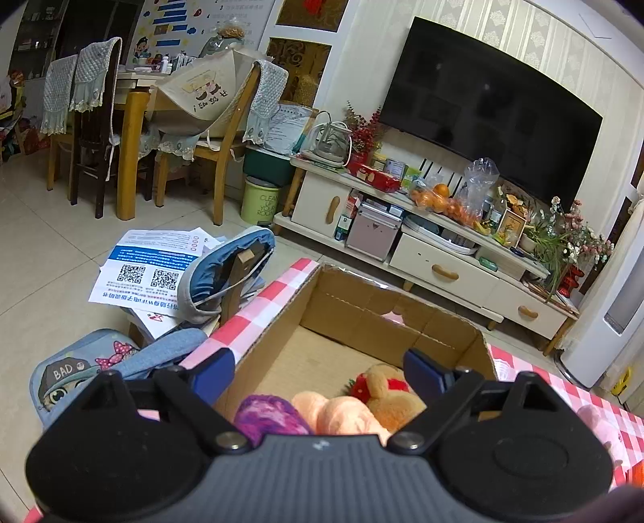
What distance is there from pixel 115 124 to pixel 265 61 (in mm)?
746

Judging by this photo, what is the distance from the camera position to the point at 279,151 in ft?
4.61

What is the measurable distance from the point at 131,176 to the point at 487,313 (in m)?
1.77

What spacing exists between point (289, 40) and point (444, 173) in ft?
3.69

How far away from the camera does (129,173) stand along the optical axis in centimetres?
109.3

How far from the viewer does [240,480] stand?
0.05 metres

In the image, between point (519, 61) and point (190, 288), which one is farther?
point (519, 61)

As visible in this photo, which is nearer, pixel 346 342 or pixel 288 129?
pixel 346 342

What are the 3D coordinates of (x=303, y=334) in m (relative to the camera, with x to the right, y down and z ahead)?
(-0.020, 0.062, 0.347)

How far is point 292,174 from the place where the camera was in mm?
1410

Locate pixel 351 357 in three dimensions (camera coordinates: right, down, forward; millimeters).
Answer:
(36, 87, 339)

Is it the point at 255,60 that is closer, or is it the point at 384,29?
the point at 255,60

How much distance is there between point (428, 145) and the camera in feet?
4.29

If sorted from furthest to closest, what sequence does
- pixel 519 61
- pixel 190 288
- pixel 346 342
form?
pixel 519 61, pixel 190 288, pixel 346 342

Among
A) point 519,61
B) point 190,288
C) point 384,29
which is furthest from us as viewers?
point 384,29

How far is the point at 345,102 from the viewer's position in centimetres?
133.8

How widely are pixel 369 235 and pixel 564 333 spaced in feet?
3.86

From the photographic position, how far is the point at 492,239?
119.0 centimetres

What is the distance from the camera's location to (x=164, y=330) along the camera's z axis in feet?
1.34

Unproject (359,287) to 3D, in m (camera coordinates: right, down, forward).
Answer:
(0.041, 0.006, 0.318)

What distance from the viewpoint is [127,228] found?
3.774 ft

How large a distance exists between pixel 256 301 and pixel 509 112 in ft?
4.79

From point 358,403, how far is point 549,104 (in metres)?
1.64
